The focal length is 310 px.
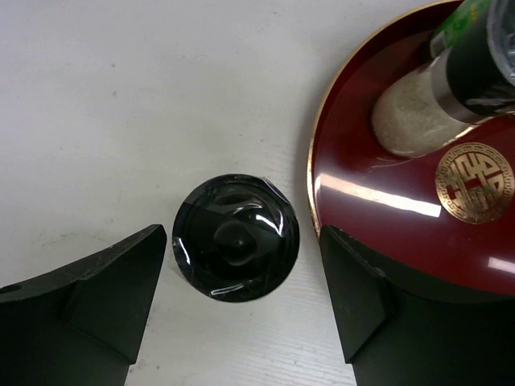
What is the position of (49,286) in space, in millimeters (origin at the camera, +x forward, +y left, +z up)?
(77, 50, -22)

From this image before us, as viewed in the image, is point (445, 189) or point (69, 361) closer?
point (69, 361)

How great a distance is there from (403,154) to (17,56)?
1.080 feet

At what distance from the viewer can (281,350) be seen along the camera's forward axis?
25.4 cm

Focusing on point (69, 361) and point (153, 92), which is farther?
point (153, 92)

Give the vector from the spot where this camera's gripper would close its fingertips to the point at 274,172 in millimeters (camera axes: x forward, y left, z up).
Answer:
(114, -24, 38)

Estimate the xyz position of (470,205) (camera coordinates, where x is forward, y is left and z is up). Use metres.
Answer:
(0.266, -0.187, -0.007)

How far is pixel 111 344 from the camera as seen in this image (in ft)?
0.310

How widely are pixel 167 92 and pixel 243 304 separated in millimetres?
188

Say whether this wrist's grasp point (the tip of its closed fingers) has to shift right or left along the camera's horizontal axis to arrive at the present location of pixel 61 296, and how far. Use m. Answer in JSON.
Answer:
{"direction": "left", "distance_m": 0.038}

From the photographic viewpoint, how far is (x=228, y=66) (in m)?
0.268

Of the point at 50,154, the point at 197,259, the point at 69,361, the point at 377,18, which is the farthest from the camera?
the point at 377,18

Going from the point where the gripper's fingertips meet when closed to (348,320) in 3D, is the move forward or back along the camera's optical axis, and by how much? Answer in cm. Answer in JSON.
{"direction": "back", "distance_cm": 4.3}

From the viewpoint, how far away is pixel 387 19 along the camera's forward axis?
0.910ft

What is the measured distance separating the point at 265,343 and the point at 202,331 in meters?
0.052

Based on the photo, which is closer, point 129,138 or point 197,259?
point 197,259

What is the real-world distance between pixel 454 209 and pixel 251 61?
0.215 m

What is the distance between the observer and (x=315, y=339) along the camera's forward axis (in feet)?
0.839

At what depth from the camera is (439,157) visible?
267mm

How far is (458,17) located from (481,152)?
11.3cm

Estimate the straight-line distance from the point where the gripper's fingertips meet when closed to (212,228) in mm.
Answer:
15

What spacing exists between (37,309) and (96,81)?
24.9cm

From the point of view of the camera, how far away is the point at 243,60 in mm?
269

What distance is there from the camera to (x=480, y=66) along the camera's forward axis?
145 mm

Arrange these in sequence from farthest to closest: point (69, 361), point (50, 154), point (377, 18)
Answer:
point (377, 18), point (50, 154), point (69, 361)

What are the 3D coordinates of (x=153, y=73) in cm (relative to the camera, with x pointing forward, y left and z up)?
(26.5, 8.3, 10.5)

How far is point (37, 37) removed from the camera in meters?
0.262
